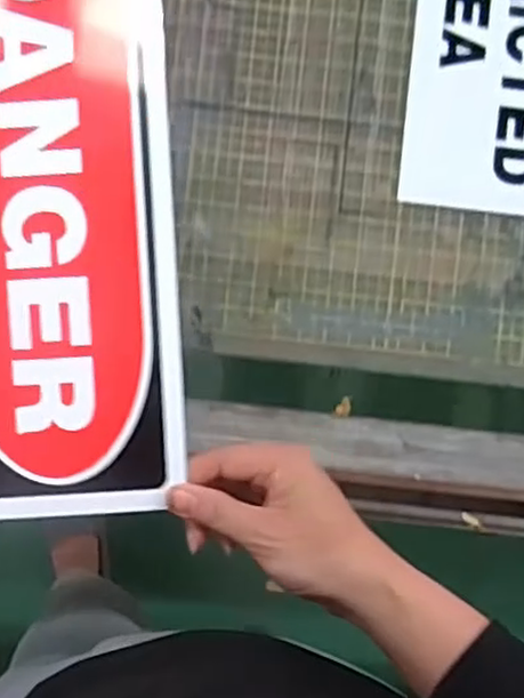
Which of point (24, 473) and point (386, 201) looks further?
point (386, 201)

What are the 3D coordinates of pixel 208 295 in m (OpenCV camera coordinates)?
(-0.046, -0.037, 0.638)

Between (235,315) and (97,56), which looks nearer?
(97,56)

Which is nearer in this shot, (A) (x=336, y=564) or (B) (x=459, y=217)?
(A) (x=336, y=564)

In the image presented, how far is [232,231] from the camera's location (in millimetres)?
655

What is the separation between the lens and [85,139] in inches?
17.35

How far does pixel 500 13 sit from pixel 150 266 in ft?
1.437

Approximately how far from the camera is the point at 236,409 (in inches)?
24.97

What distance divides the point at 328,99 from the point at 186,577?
62.2 centimetres

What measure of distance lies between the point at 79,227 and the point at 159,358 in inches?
3.21

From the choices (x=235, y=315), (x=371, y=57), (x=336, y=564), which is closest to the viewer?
(x=336, y=564)

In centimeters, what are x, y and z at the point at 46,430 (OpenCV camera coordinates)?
(-11.9, 4.5, 41.3)

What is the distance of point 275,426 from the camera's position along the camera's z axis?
62.6cm

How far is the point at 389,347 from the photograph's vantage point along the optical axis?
65.5 centimetres

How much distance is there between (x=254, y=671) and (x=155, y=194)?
0.274m

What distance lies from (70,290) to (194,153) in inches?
10.52

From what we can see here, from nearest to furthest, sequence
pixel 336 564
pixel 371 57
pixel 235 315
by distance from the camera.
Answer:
1. pixel 336 564
2. pixel 235 315
3. pixel 371 57

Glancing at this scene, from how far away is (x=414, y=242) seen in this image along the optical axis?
2.216 ft

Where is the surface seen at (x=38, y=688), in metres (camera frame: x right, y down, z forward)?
(-0.154, 0.233, 0.484)

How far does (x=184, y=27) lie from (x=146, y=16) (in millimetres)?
245

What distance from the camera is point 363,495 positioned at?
623 millimetres

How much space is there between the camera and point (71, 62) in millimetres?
447

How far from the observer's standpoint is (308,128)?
68.2 centimetres
